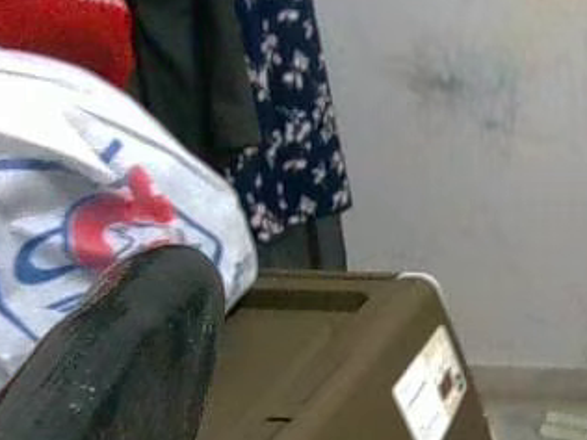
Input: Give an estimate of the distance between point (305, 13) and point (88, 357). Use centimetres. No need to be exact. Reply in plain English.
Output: The distance of point (305, 13) from point (88, 357) is about 127cm.
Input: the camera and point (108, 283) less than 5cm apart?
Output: No
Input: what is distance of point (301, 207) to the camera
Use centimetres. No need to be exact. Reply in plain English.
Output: The range from the camera to point (301, 207) is 132cm.
